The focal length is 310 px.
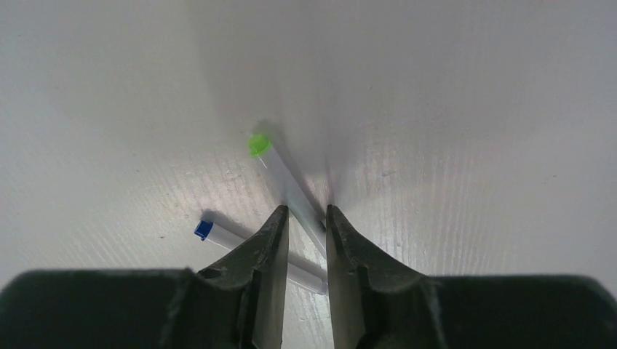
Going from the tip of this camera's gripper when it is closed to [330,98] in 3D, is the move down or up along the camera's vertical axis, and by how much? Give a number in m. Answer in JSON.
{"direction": "up", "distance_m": 0.047}

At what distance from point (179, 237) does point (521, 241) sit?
178 millimetres

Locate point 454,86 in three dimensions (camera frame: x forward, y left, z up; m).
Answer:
(0.120, -0.055, 0.034)

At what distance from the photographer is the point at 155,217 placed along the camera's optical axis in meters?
0.15

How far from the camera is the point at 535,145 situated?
5.26 inches

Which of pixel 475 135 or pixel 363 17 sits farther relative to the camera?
pixel 475 135

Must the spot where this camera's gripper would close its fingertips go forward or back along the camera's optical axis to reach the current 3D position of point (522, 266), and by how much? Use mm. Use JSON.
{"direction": "forward", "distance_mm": 23}

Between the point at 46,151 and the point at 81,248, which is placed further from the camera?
the point at 81,248

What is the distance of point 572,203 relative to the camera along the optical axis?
0.492ft

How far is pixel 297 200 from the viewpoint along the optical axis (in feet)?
0.48

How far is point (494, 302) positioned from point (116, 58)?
0.443 feet

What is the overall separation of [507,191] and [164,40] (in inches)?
6.26

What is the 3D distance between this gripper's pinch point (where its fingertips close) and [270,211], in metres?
0.02

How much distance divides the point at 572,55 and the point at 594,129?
36mm

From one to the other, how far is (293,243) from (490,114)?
108mm

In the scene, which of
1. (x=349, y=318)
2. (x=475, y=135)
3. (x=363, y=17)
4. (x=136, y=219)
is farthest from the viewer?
(x=136, y=219)

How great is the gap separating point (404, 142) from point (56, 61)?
0.14 meters

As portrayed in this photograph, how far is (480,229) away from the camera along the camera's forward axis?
15.8 centimetres

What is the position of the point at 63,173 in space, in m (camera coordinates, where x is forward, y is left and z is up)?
(0.141, 0.112, 0.001)

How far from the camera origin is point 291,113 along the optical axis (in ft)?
0.41

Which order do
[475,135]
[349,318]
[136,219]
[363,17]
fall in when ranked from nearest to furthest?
[349,318], [363,17], [475,135], [136,219]

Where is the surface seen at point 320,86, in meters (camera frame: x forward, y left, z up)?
(0.120, -0.004, 0.034)

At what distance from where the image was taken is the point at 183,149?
0.13 meters

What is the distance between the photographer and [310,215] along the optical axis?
0.500ft

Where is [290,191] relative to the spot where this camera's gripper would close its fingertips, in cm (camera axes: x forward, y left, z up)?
(-0.5, 0.8, 0.9)

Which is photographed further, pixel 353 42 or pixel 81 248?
pixel 81 248

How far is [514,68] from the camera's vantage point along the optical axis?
117 millimetres
